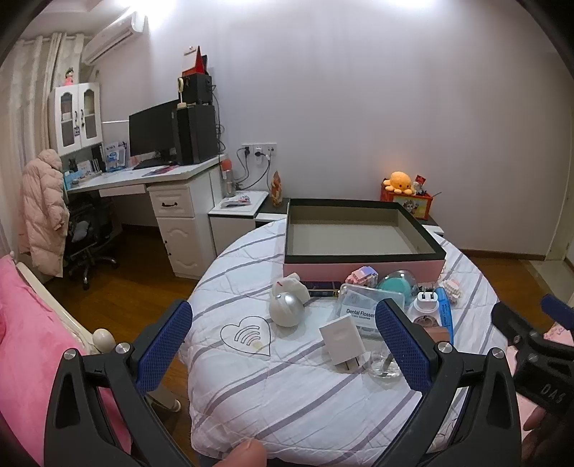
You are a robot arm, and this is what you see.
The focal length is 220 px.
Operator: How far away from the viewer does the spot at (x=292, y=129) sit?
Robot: Roughly 134.2 centimeters from the viewpoint.
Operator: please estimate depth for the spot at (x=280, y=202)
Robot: The depth is 144.9 centimeters.
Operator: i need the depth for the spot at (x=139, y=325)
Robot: 104.9 centimeters from the camera.
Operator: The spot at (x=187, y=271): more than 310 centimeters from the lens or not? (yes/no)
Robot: No
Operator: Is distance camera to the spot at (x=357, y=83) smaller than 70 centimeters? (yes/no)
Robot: No
